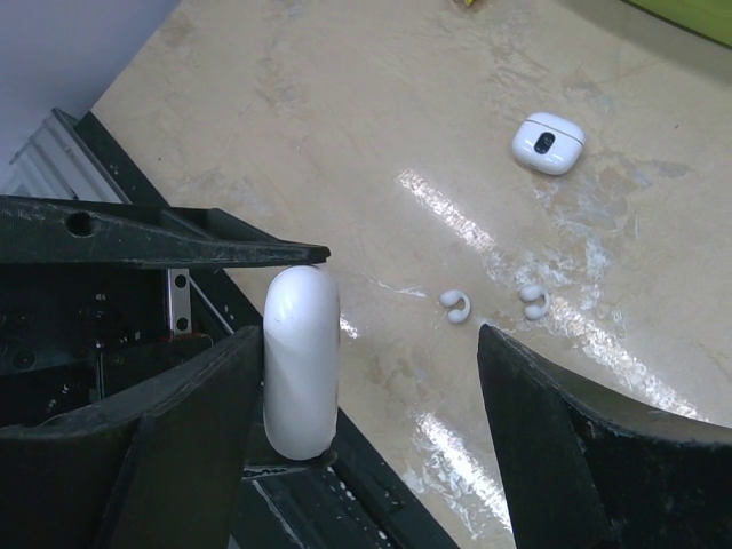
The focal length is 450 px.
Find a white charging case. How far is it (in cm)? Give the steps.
Position in the image: (547, 143)
Opposite edges: (519, 128), (577, 157)
Size in the image = √((577 - 519)² + (157 - 128)²) = 65 px
Actual size ≈ 5.1 cm
Depth = focal length × actual size / size in the image = 450 × 5.1 / 65 = 35.3 cm
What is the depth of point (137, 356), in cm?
18.5
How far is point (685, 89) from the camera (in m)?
0.357
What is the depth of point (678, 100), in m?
0.357
